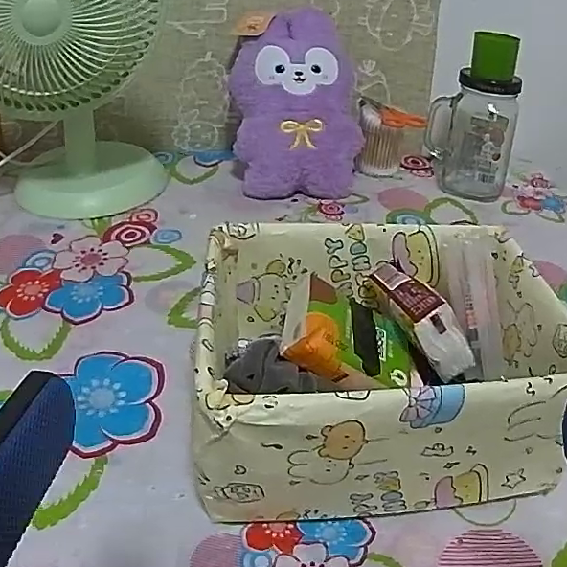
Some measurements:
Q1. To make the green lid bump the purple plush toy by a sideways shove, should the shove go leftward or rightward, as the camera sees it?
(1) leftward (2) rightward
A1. (1)

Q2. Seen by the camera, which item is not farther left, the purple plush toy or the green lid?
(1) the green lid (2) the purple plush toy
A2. (1)

